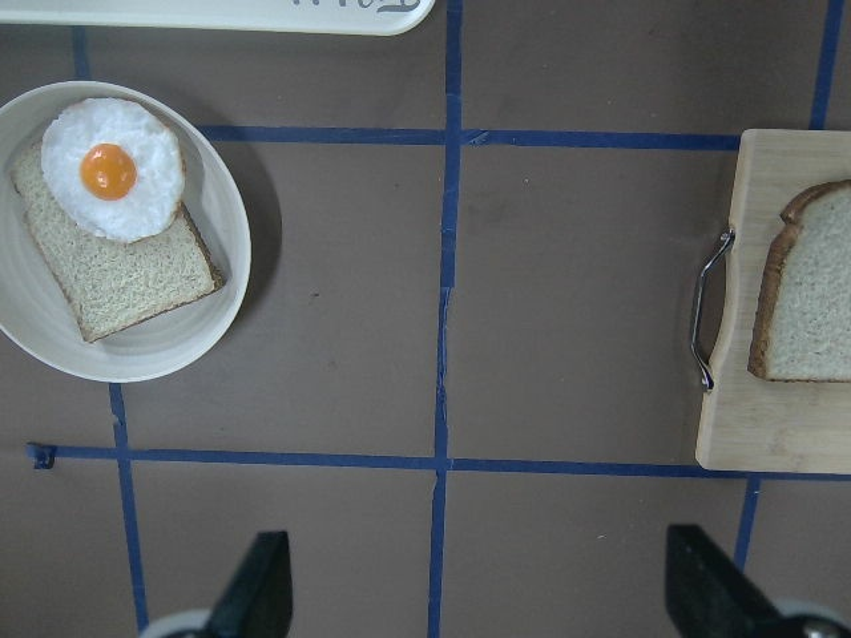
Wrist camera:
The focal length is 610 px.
How far should the jaws open to grab the egg?
Answer:
~9.5 cm
Range to the plate seen at (36, 319)?
Answer:
~43.4 cm
Camera distance of the egg?
Answer:
~38.7 cm
